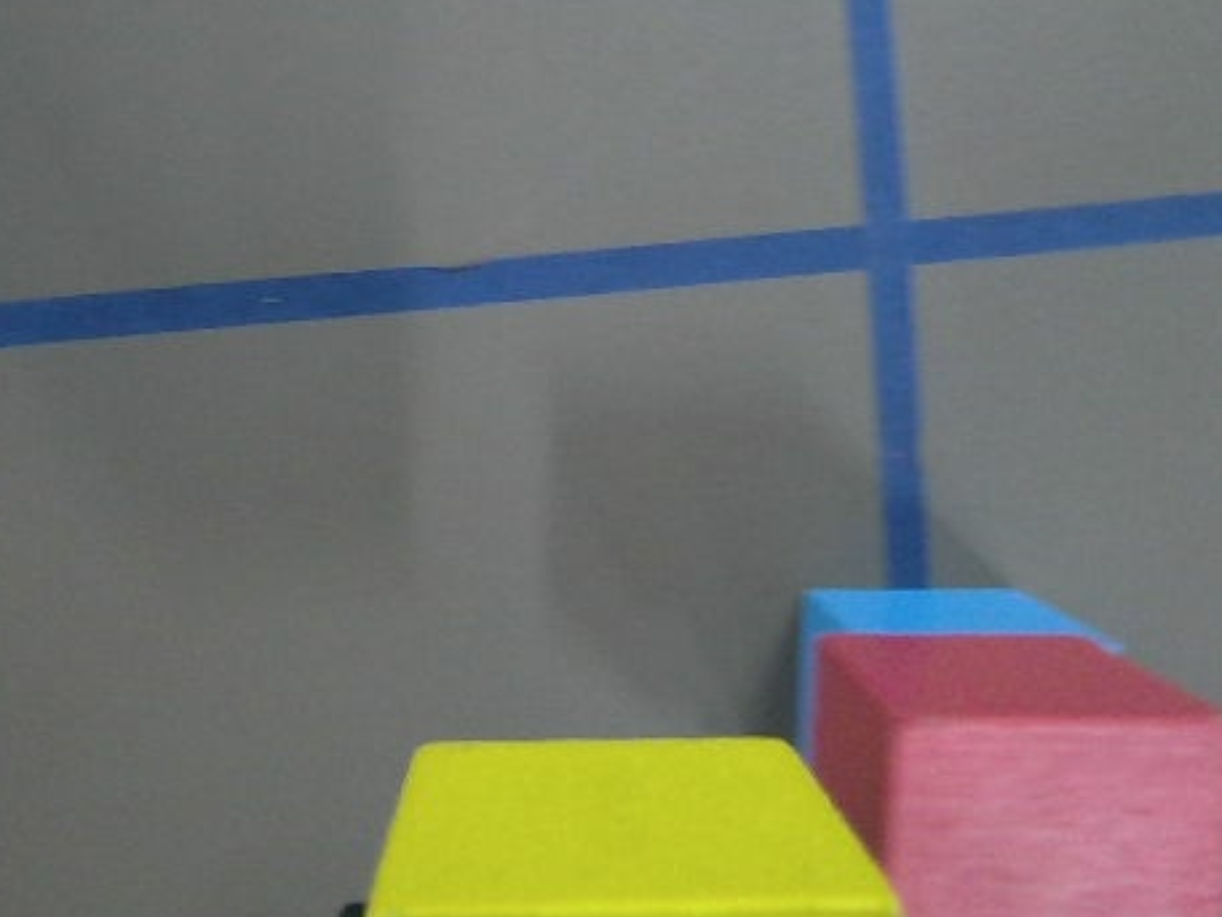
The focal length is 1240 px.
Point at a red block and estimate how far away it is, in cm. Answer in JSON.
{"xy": [1033, 781], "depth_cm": 17.8}
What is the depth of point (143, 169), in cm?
27.4
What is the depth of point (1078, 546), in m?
0.277
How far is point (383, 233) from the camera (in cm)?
27.5
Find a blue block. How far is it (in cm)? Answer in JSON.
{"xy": [830, 608], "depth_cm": 26.5}
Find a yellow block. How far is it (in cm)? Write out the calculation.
Location: (514, 832)
Opposite edges: (391, 832), (851, 832)
Apparent size = 851 - 391 = 460 px
Physical size: about 5.1 cm
Distance = focal length * physical size / apparent size = 1240 * 5.1 / 460 = 13.7 cm
